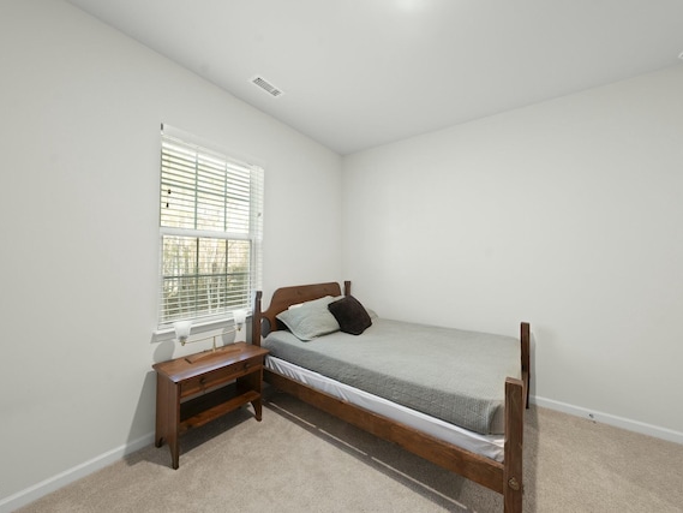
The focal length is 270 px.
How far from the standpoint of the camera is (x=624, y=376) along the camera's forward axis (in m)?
2.17

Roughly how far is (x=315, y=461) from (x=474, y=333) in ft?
6.06

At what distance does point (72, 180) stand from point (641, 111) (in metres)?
4.07

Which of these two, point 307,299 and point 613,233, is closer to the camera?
point 613,233

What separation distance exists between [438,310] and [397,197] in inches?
56.9

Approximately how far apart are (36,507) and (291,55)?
3.10 metres

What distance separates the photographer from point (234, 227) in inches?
98.5

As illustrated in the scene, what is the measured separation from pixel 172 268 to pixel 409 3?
2377 millimetres

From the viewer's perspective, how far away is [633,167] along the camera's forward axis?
214 cm

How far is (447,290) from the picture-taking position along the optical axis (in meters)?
2.99

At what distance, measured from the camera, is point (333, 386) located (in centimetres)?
196

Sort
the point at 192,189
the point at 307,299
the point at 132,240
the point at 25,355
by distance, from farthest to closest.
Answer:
the point at 307,299
the point at 192,189
the point at 132,240
the point at 25,355

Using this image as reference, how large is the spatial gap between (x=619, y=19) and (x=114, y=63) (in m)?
3.21

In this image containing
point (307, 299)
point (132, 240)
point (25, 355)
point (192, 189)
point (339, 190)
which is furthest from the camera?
point (339, 190)

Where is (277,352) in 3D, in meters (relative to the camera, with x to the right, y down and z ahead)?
(-0.58, 0.88, 2.44)

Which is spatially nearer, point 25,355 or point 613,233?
point 25,355

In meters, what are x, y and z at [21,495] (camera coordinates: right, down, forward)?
(-1.68, 1.26, 1.40)

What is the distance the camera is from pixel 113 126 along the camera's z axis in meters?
1.74

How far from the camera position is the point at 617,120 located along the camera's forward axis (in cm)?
220

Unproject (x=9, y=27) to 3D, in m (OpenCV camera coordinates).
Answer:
(-1.74, -1.20, 1.39)

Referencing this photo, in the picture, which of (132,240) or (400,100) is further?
(400,100)

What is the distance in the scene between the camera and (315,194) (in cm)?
338

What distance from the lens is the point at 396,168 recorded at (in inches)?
133
